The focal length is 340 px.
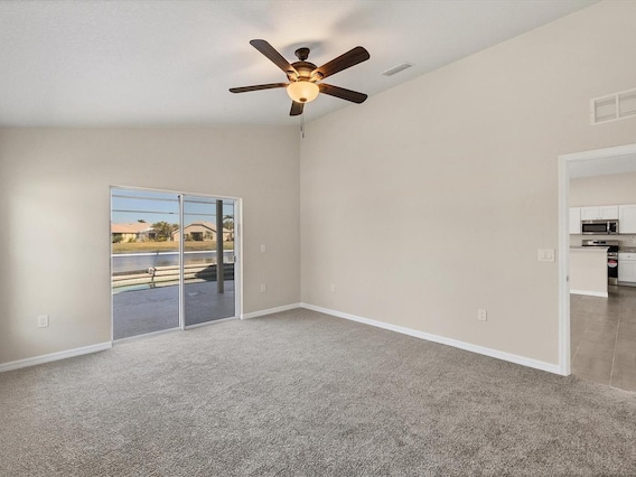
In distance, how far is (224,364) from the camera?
361 centimetres

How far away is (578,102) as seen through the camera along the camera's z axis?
127 inches

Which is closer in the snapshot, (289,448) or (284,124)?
(289,448)

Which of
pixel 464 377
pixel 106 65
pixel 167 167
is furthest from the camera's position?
pixel 167 167

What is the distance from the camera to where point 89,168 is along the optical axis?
155 inches

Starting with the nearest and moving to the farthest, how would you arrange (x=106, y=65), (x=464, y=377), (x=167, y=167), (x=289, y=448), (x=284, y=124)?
(x=289, y=448)
(x=106, y=65)
(x=464, y=377)
(x=167, y=167)
(x=284, y=124)

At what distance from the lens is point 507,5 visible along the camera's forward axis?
293cm

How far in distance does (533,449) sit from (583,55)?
3.38m

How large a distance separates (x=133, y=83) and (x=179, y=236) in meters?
2.32

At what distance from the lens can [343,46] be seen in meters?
3.19

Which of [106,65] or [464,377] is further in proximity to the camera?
[464,377]

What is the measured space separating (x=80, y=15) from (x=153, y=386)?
2.95 metres

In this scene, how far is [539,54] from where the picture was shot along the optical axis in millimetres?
3420

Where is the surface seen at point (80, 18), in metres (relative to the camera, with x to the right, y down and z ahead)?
(-1.50, -1.38, 2.07)

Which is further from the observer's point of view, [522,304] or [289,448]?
[522,304]

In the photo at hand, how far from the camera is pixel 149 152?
4438 millimetres

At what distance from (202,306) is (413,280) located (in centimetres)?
352

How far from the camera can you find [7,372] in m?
3.39

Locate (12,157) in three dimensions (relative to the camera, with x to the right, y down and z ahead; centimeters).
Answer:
(-323, -86, 347)

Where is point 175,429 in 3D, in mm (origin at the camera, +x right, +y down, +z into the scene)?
(-1034, 1380, 2398)

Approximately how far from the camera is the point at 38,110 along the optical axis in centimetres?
318

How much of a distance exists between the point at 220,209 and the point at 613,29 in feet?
16.4

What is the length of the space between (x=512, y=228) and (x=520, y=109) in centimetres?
126
